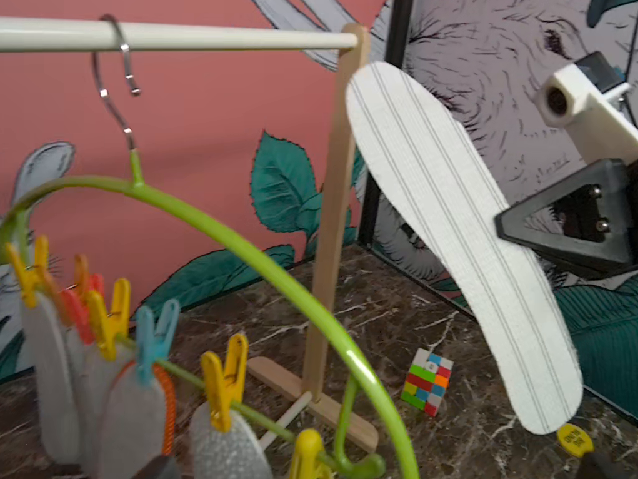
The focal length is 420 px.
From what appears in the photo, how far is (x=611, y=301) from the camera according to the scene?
0.66 m

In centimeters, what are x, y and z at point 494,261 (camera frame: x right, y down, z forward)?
(11.1, 1.3, 25.3)

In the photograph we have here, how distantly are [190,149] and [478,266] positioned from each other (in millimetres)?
558

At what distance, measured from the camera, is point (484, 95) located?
2.473 feet

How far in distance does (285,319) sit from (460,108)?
503 millimetres

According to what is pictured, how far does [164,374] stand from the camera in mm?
310

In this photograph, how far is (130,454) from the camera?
33.9 centimetres

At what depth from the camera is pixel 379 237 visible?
105.4 centimetres

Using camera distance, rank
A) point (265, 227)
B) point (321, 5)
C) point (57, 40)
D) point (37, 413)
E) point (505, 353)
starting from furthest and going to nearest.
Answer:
point (265, 227), point (321, 5), point (37, 413), point (505, 353), point (57, 40)

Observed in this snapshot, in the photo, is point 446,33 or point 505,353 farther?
point 446,33

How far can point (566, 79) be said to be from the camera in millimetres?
267

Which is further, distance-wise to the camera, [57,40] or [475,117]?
[475,117]

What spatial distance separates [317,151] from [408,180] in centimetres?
62.8

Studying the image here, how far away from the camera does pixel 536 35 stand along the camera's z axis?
0.67 meters

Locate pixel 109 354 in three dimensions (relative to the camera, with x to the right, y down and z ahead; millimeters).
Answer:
(-151, 80, 335)

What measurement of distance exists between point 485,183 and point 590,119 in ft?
0.29

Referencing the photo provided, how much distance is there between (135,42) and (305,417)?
488 mm

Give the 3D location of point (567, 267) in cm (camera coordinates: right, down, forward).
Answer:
(16.7, 1.7, 26.2)

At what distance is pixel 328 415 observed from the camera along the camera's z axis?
0.58 m

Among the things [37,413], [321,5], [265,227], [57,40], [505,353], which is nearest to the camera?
[57,40]

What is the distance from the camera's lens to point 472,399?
63.2cm

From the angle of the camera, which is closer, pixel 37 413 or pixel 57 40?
pixel 57 40

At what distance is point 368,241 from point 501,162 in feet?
1.31
